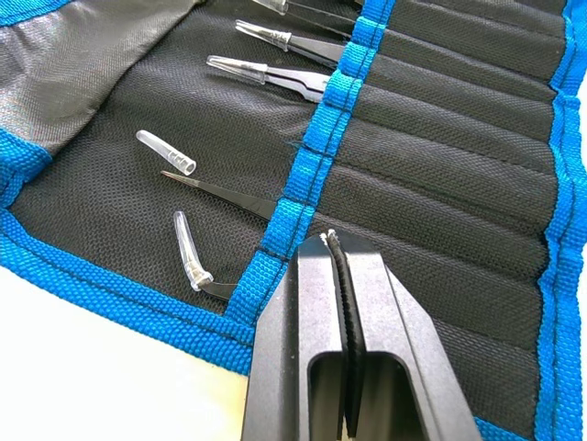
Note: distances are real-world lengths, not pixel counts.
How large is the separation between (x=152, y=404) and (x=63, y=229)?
61 mm

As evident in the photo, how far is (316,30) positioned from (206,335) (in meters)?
0.134

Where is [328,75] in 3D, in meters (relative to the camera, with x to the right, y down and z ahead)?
(0.014, -0.057, 0.144)

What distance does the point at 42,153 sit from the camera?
0.396ft

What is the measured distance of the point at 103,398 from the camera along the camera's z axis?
93mm

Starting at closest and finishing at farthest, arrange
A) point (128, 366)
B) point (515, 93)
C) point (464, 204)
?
point (128, 366) < point (464, 204) < point (515, 93)

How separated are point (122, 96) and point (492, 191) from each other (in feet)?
0.450

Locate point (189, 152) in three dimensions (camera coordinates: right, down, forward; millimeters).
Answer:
(-37, -23, 127)

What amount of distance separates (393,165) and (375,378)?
0.078 metres

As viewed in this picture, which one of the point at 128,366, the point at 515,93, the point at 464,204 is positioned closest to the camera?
the point at 128,366

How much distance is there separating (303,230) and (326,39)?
3.69 inches

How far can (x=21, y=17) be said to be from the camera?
145 millimetres

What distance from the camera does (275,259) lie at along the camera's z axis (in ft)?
0.355

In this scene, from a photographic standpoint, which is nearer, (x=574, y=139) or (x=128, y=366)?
(x=128, y=366)

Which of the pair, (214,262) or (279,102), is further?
(279,102)

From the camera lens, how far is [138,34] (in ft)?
0.493

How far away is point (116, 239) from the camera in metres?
0.111

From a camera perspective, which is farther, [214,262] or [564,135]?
[564,135]

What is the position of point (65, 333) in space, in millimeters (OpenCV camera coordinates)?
(-63, 32, 98)

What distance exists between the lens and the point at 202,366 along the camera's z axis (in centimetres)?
9.5

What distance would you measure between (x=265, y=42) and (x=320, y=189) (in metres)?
0.076

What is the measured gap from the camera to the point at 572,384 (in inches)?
3.75

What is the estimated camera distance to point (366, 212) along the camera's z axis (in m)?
0.117
